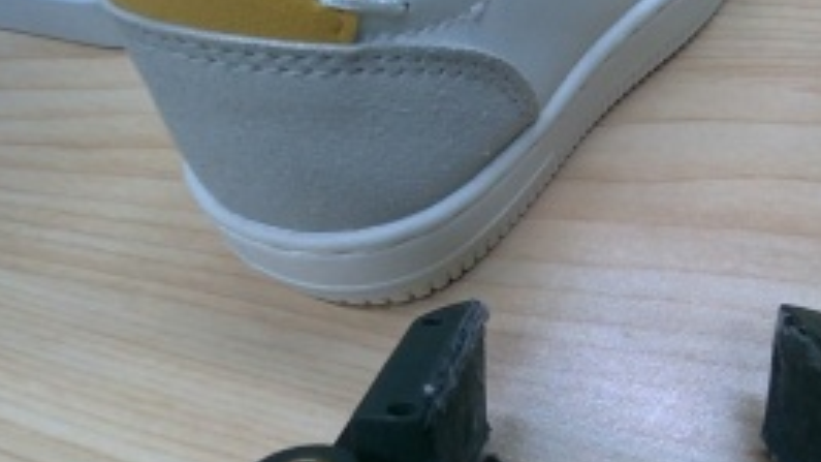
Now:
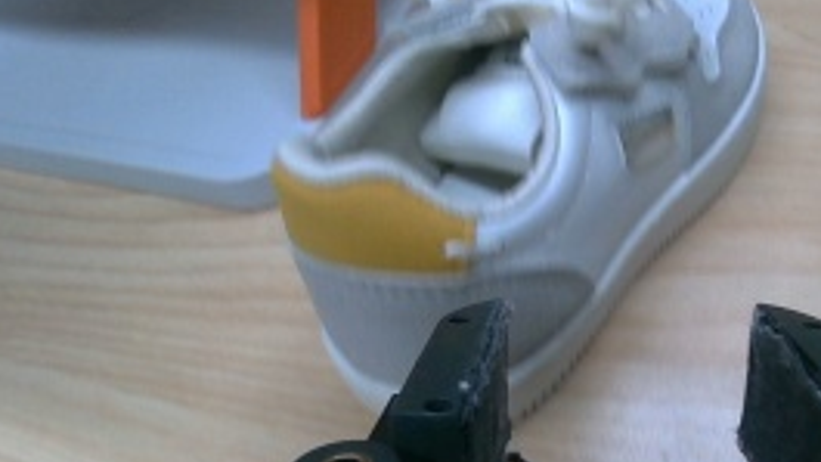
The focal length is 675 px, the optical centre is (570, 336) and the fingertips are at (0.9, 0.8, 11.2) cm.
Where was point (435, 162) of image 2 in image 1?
out of view
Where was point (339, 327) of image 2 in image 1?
[187, 134]
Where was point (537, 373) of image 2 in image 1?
[465, 216]
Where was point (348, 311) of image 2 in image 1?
[192, 101]
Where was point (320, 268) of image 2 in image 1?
[144, 30]
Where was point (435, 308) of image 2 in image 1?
[312, 97]
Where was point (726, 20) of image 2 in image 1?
out of view
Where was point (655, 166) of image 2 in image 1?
out of view
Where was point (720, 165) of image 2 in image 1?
out of view
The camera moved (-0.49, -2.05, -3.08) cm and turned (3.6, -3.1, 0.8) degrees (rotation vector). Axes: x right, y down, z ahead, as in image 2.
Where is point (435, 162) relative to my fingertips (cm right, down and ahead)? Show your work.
In image 1: out of view, so can't triangulate
Depth ~ 15.4 cm
Right of the camera = (x - centre x) * depth / focal length = (435 - 570) * 15.4 / 675 = -3.1 cm
Down from the camera = (y - centre y) * depth / focal length = (162 - 336) * 15.4 / 675 = -4.0 cm
Offset = (right, down, depth) - fingertips = (-3.1, -4.0, 15.4) - (0.9, 0.8, 11.2) = (-4.0, -4.8, 4.2) cm
Between the fingers? no
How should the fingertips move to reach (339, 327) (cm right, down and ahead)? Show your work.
In image 1: (187, 134)
Lens distortion: small
With the camera's turn undone = (187, 134) rotated by (-3.6, 3.1, -0.8) degrees = (237, 189)
Disparity in y = 189 - 327 = -138 px
Pixels from centre = 189 - 336 = -147 px
Depth = (focal length * move down - pixels from centre * move ahead) / disparity = (675 * (-2.05) - (-147) * (-3.08)) / (-138) = (-1383.75 - 452.76) / (-138) = -1836.51 / (-138) = 13.3 cm
Right of the camera = (x - centre x) * depth / focal length = (339 - 570) * 13.3 / 675 = -4.6 cm
Down from the camera = (y - centre y) * depth / focal length = (327 - 336) * 13.3 / 675 = -0.2 cm
Offset = (right, down, depth) - fingertips = (-4.6, -0.2, 13.3) - (0.9, 0.8, 11.2) = (-5.5, -1.0, 2.1) cm
Between the fingers? no
